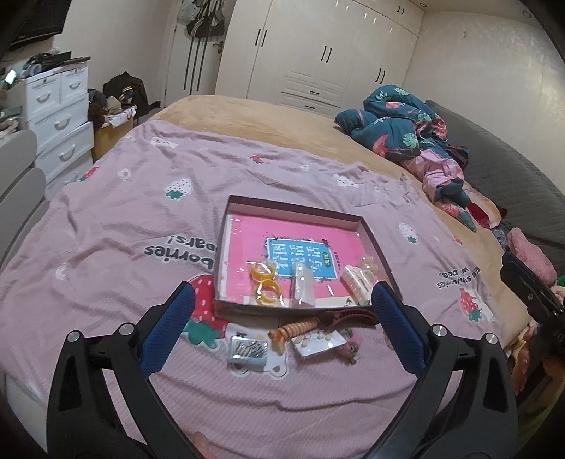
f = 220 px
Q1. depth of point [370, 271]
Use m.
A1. It's 0.347 m away.

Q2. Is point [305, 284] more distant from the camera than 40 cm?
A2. No

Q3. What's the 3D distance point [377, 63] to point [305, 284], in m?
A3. Approximately 3.035 m.

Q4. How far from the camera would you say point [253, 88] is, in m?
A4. Roughly 2.208 m.

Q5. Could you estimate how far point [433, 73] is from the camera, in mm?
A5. Estimated at 1730 mm.

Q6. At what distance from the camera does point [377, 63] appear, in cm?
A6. The depth is 204.4 cm.

